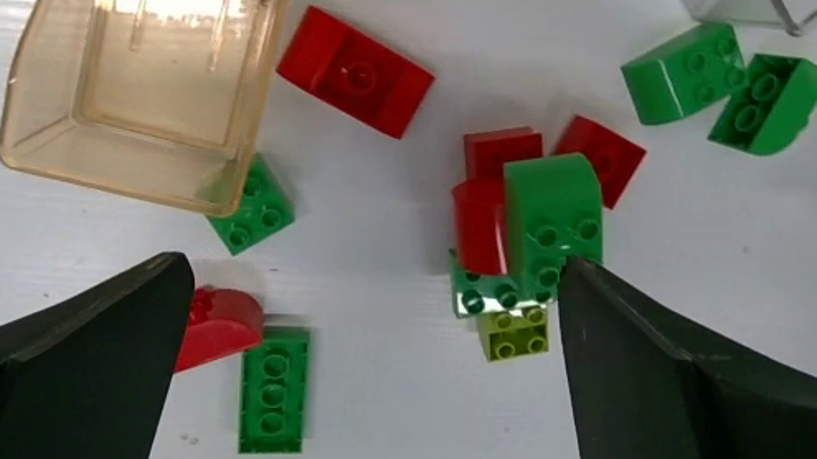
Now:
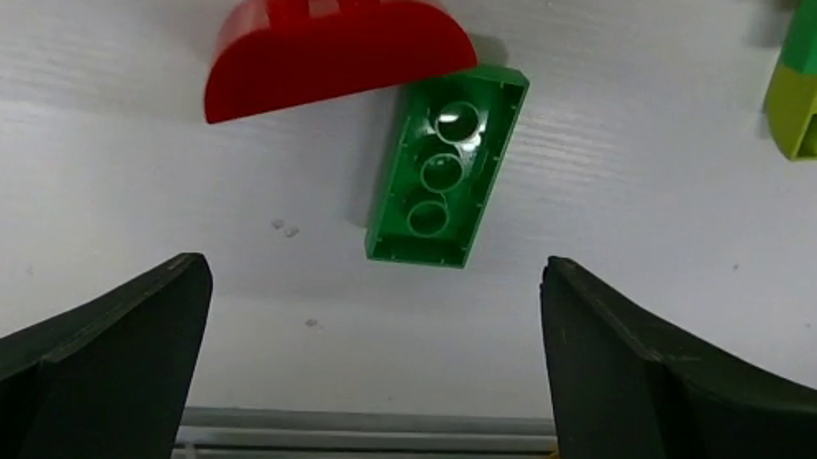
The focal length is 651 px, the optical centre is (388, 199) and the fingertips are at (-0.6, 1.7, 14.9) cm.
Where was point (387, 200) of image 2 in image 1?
[244, 415]
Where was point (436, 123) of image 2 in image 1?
[264, 367]
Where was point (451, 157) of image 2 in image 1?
[276, 386]
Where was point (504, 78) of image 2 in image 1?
[294, 340]
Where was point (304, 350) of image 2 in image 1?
out of view
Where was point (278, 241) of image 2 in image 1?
[187, 447]
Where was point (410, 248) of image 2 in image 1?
[263, 444]
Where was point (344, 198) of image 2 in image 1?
[221, 416]
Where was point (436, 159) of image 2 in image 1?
[268, 388]
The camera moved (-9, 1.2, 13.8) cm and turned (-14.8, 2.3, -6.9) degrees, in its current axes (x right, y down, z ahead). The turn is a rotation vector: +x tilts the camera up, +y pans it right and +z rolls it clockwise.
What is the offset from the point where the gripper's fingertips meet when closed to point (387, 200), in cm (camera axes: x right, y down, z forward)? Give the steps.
Match in image 1: (244, 415)
Lens distortion: small
With the camera's turn undone = (244, 415) rotated by (14.8, -2.3, 6.9) degrees = (209, 222)
Parallax in x = 209 - 387 = -178 px
Pixels from centre = 209 - 388 = -179 px
Depth = (focal length * move right - pixels from centre * move ahead) / parallax = (651 * (-9) - (-179) * 13.8) / (-178) = (-5859 - (-2470.2)) / (-178) = -3388.8 / (-178) = 19.0 cm
Right of the camera = (x - centre x) * depth / focal length = (387 - 388) * 19.0 / 651 = 0.0 cm
Down from the camera = (y - centre y) * depth / focal length = (200 - 199) * 19.0 / 651 = 0.0 cm
From the fingertips = (right, down, depth) - fingertips = (0.0, 0.0, 19.0) - (-0.6, 1.7, 14.9) = (0.6, -1.7, 4.1) cm
Between the fingers? no
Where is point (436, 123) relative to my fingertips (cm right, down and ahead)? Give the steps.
Match in image 1: (264, 367)
Lens distortion: small
With the camera's turn undone = (264, 367) rotated by (14.8, -2.3, 6.9) degrees = (232, 179)
Parallax in x = 232 - 436 = -204 px
Pixels from centre = 232 - 388 = -156 px
Depth = (focal length * move right - pixels from centre * move ahead) / parallax = (651 * (-9) - (-156) * 13.8) / (-204) = (-5859 - (-2152.8)) / (-204) = -3706.2 / (-204) = 18.2 cm
Right of the camera = (x - centre x) * depth / focal length = (436 - 388) * 18.2 / 651 = 1.3 cm
Down from the camera = (y - centre y) * depth / focal length = (123 - 199) * 18.2 / 651 = -2.1 cm
From the fingertips = (right, down, depth) - fingertips = (1.3, -2.1, 18.2) - (-0.6, 1.7, 14.9) = (1.9, -3.8, 3.3) cm
Between the fingers? no
